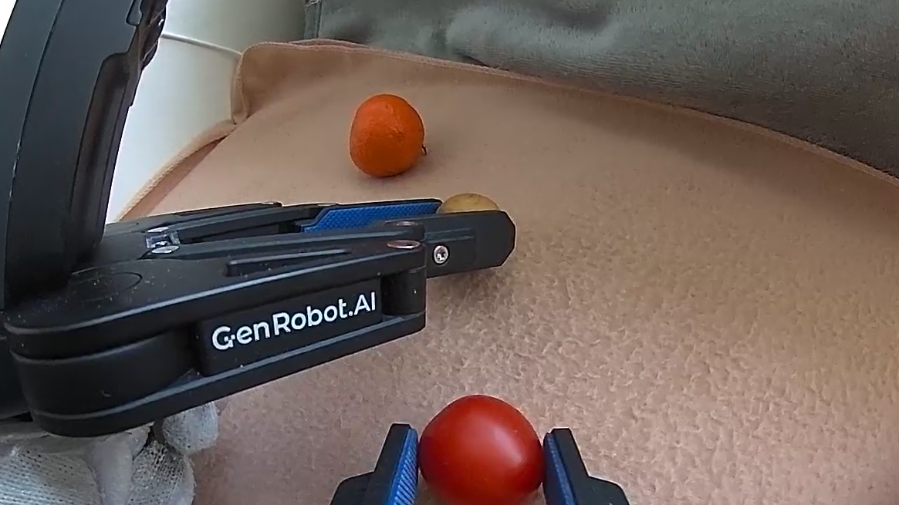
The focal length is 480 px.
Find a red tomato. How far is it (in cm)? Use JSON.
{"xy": [481, 458], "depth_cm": 11.3}
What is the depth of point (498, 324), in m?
0.16
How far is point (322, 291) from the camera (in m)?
0.08
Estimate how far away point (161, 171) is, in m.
0.27
